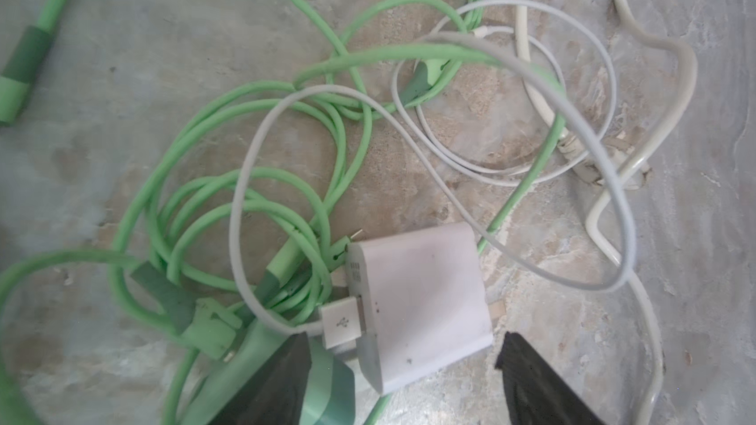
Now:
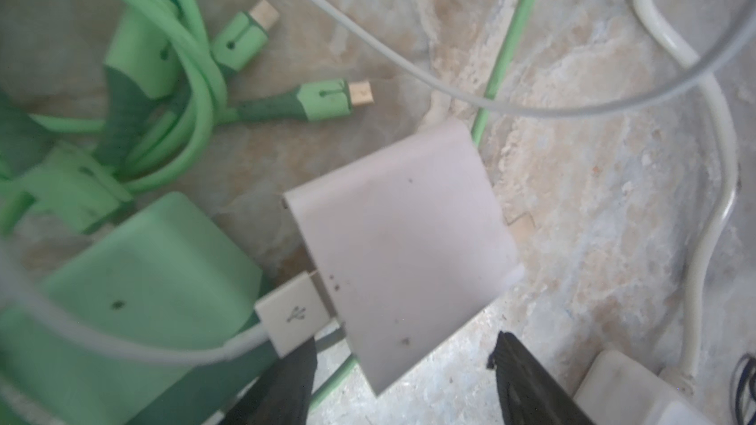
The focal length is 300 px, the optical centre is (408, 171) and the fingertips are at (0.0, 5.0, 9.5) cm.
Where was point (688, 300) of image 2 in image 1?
out of view
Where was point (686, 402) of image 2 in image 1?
out of view
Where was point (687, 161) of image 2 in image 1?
[629, 339]
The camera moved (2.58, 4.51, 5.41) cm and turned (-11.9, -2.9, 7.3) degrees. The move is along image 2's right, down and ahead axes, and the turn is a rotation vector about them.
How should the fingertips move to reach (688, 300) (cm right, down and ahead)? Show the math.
Match in image 1: out of view, so can't triangulate
Depth by eye ≈ 15.1 cm
Right of the camera ≈ 14.2 cm
Down from the camera ≈ 6.0 cm
Offset = (right, down, depth) − fingertips = (14.2, 6.0, 15.1) − (0.0, 5.0, 9.5) = (14.2, 1.0, 5.6) cm
Between the fingers? no
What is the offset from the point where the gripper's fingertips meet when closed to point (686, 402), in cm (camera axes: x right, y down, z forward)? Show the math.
Match in image 1: out of view, so can't triangulate
Depth by eye ≈ 12.2 cm
Right of the camera ≈ 11.4 cm
Down from the camera ≈ 8.8 cm
Offset = (right, down, depth) − fingertips = (11.4, 8.8, 12.2) − (0.0, 5.0, 9.5) = (11.4, 3.8, 2.7) cm
Between the fingers? no
